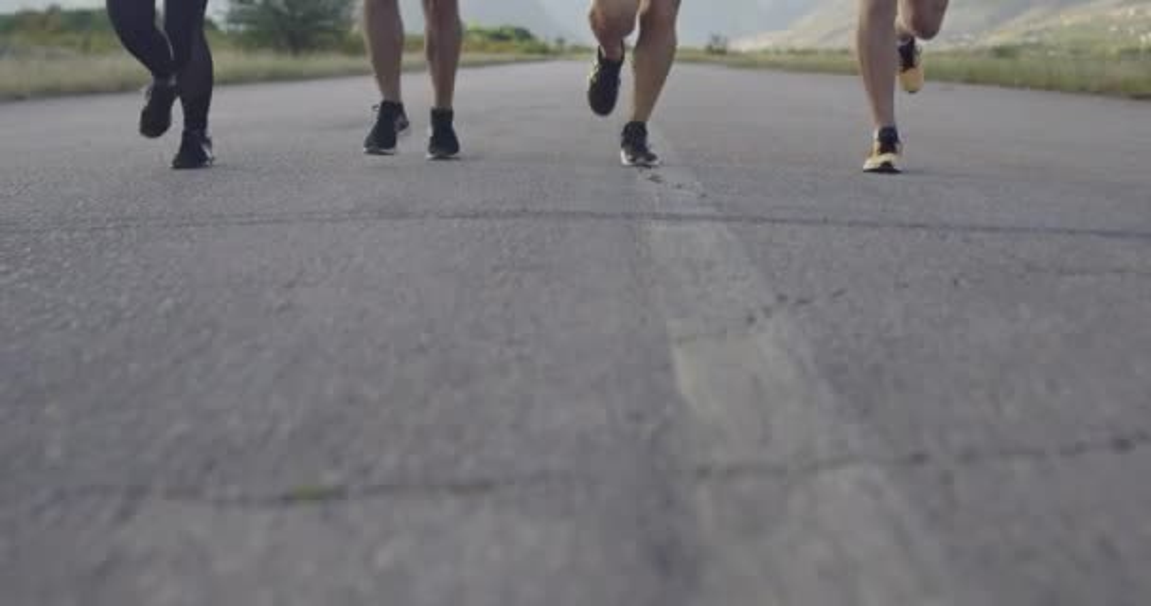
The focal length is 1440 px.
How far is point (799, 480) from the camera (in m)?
1.834
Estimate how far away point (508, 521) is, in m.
1.789
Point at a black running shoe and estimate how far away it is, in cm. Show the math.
Position in the image: (602, 84)
Endpoints: (601, 114), (602, 50)
Span in the image = √((602 − 601)² + (114 − 50)²) = 64 px
Physical span ≈ 20.0 cm
Depth = focal length × physical span ÷ span in the image = 1440 × 20.0 ÷ 64 = 450.0 cm
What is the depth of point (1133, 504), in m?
1.831
